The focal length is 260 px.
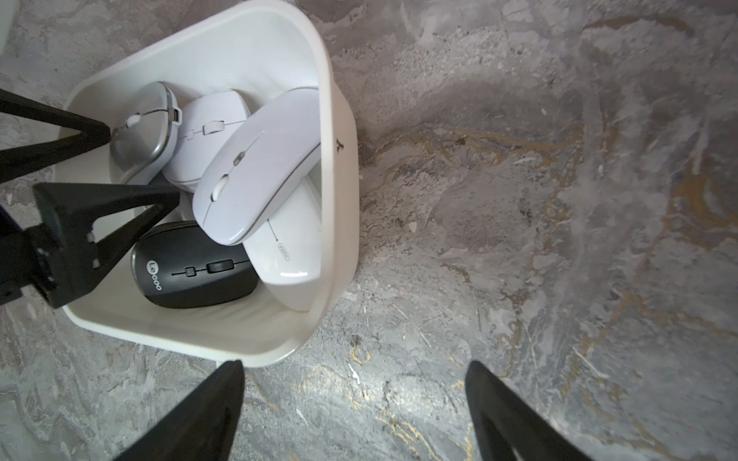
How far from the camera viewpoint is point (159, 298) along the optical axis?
181 mm

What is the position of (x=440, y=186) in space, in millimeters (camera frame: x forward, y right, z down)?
(155, 52, -23)

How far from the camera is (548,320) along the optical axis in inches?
5.23

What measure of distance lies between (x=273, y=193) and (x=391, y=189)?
73mm

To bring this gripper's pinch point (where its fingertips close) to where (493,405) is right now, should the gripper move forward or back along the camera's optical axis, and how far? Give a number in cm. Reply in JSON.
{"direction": "back", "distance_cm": 1.9}

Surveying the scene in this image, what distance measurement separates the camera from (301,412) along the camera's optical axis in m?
0.188

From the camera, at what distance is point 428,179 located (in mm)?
157

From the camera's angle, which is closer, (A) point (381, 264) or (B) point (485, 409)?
(B) point (485, 409)

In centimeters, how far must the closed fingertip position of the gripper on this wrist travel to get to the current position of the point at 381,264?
8.0

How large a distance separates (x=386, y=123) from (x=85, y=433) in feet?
1.514

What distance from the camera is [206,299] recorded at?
0.180 metres

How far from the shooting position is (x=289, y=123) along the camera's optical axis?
14.5 cm

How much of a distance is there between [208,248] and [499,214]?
0.184m

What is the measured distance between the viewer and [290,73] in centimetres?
16.1

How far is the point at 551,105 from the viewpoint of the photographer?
0.440ft

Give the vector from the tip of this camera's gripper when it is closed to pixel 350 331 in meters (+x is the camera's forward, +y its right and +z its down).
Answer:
(0.080, -0.003, 0.015)

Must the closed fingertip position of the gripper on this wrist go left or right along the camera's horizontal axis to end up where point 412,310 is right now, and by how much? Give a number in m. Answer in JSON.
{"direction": "right", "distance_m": 0.035}

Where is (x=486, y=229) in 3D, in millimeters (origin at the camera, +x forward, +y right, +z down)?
(145, 74, 1)

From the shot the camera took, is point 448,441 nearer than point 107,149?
Yes

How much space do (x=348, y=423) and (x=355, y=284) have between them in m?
0.087

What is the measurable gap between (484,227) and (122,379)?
1.238 ft

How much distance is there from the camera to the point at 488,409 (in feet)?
0.262

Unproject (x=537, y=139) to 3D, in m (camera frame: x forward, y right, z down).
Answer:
(0.136, 0.097, -0.043)

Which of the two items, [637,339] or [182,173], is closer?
[637,339]

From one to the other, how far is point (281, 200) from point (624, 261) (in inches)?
6.79

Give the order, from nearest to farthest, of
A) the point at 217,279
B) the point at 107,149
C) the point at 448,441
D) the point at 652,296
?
the point at 652,296 → the point at 448,441 → the point at 217,279 → the point at 107,149

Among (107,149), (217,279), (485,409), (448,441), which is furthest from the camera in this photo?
(107,149)
